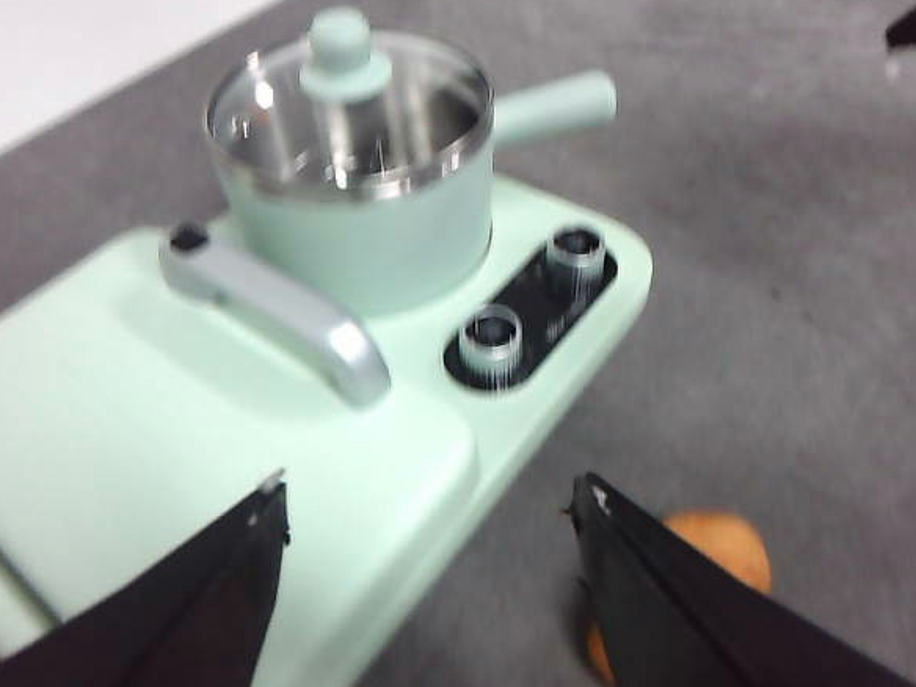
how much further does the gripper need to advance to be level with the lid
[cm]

Roughly 28 cm.

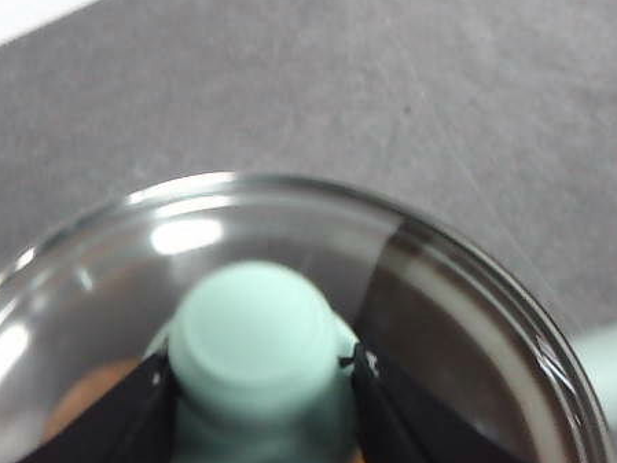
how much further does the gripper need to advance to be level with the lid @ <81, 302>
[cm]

Roughly 5 cm.

